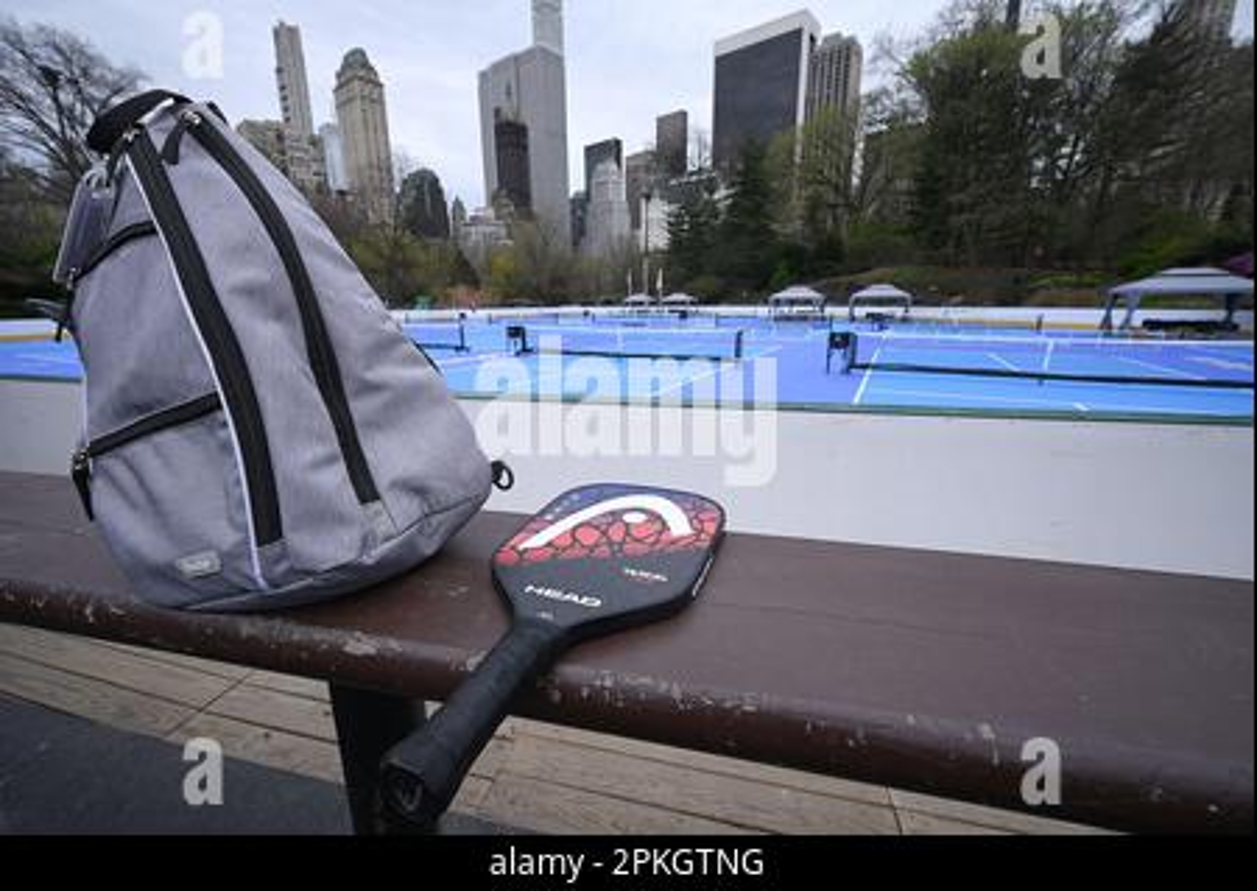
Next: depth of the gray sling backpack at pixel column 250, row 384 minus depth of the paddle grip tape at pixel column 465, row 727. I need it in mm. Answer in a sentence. The gray sling backpack at pixel column 250, row 384 sits 145 millimeters further back.
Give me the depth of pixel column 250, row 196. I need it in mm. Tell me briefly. Somewhere near 573 millimeters.
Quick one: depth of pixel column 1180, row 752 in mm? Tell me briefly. Roughly 375 millimeters.
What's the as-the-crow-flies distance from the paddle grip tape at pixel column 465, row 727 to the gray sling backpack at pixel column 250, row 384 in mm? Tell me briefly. 321 millimeters or so.
